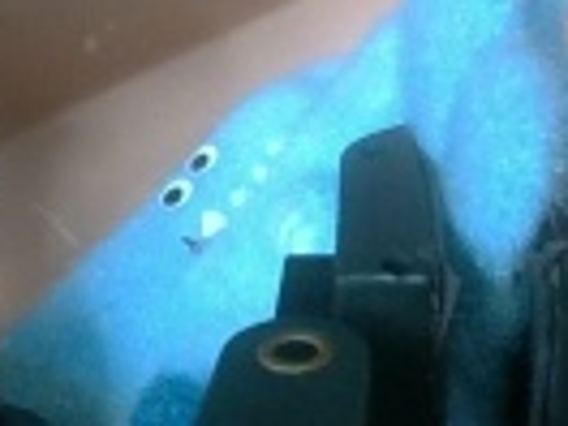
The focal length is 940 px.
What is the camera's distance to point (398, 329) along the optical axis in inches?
2.96

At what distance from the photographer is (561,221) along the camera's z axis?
8.3 centimetres

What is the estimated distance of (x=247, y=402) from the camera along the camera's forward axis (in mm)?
66

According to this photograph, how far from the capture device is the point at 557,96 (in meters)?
0.091

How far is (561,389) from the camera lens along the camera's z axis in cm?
7.5

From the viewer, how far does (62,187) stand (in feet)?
0.762

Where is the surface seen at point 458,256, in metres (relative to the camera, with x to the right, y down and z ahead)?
(0.017, 0.004, 0.087)

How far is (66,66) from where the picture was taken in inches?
8.93

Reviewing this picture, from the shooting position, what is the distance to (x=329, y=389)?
0.067m

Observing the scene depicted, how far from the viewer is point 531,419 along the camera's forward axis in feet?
0.258

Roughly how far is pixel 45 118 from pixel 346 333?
0.181 meters

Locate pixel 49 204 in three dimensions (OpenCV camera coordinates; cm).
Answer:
(-5.6, -0.2, 23.2)

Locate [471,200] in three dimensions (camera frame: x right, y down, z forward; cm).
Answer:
(1.8, -0.1, 8.8)
